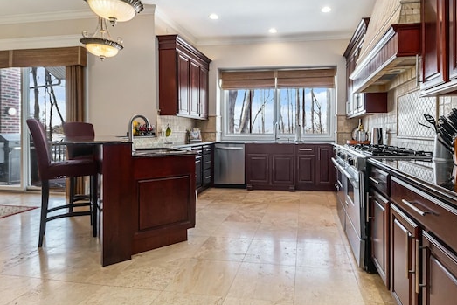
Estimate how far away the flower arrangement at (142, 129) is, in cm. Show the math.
Endpoints: (132, 128), (154, 128)
Actual size ≈ 31.6 cm
Size in the image = 154 − 132 = 22 px
Focal length ≈ 270 px
Depth = focal length × actual size / size in the image = 270 × 31.6 / 22 = 387.8 cm
